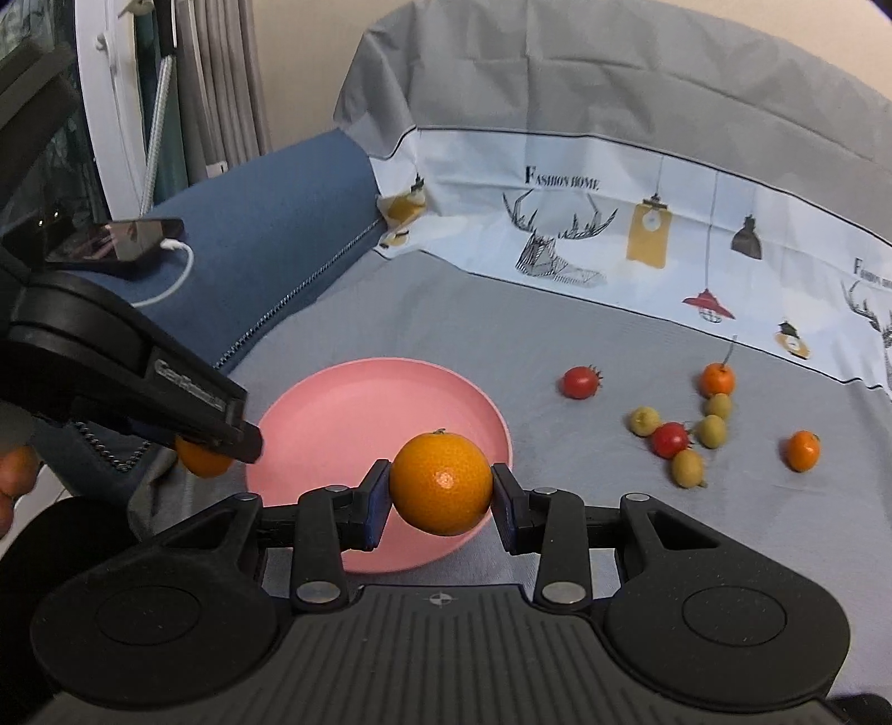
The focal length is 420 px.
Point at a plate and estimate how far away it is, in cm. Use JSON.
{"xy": [354, 414], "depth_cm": 34.5}
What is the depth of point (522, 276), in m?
0.529
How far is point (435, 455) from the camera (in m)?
0.125
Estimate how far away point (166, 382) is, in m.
0.092
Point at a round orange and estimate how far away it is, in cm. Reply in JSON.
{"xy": [441, 477], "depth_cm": 12.1}
